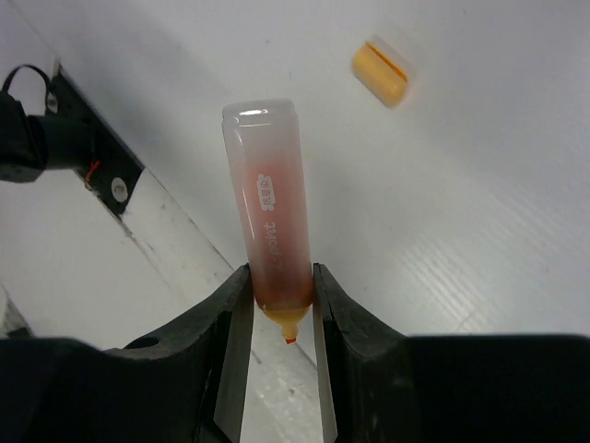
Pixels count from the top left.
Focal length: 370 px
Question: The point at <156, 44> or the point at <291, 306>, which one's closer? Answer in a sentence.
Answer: Between the point at <291, 306> and the point at <156, 44>, the one more in the foreground is the point at <291, 306>.

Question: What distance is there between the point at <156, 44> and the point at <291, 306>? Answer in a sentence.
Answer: The distance separating the point at <156, 44> and the point at <291, 306> is roughly 337mm.

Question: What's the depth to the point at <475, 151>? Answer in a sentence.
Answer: The camera depth at the point at <475, 151> is 231mm.

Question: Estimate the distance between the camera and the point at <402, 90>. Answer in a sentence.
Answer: Relative to the camera, the point at <402, 90> sits at a depth of 231mm.

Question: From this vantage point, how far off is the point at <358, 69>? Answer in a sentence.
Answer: The range from the camera to the point at <358, 69> is 247mm.

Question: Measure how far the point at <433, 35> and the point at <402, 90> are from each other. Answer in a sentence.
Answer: The real-world distance between the point at <433, 35> and the point at <402, 90> is approximately 40mm.

